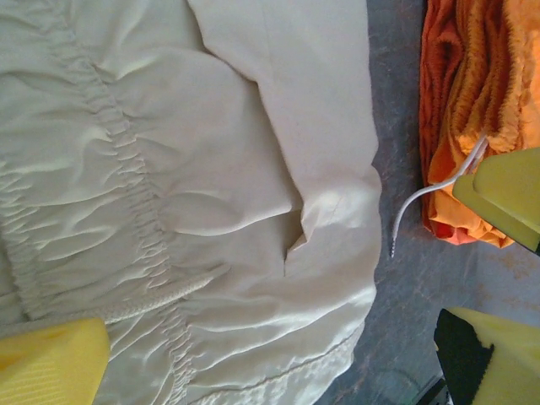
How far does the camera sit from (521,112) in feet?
1.002

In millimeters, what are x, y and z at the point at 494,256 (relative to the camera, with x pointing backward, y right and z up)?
(-560, 390, -90)

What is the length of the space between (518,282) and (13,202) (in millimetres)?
672

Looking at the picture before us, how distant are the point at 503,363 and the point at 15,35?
17.5 cm

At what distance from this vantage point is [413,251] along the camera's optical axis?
1.153ft

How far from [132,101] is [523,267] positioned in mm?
632

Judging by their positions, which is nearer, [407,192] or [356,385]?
[356,385]

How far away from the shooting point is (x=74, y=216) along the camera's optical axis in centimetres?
13.5

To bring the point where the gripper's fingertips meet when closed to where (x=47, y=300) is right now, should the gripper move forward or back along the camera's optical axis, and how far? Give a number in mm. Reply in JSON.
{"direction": "forward", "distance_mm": 36}

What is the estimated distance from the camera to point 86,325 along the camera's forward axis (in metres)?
0.085

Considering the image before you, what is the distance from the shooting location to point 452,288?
441mm

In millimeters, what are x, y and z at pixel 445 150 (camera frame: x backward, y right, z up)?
(-309, 169, 49)

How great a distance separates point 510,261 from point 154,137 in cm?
61.7

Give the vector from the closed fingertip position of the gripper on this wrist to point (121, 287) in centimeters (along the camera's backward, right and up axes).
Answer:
(-5.2, -6.5, -0.2)

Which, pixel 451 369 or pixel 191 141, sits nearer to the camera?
pixel 451 369

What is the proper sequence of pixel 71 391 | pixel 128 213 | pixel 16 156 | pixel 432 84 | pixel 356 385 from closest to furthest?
pixel 71 391, pixel 16 156, pixel 128 213, pixel 356 385, pixel 432 84

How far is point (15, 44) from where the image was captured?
11.8 cm

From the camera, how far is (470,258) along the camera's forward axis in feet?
1.584

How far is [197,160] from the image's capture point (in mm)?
162

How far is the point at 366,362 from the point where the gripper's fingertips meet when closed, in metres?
0.251

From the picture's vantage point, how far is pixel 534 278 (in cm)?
52.5

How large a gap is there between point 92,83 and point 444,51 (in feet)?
1.082

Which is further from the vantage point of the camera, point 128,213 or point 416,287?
point 416,287

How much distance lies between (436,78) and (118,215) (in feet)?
1.070

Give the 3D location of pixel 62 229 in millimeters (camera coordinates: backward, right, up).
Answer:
(-132, -82, -10)

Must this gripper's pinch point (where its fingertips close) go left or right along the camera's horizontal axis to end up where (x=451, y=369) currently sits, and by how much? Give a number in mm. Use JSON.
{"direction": "right", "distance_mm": 48}

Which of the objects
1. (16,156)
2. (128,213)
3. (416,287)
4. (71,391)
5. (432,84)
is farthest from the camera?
(416,287)
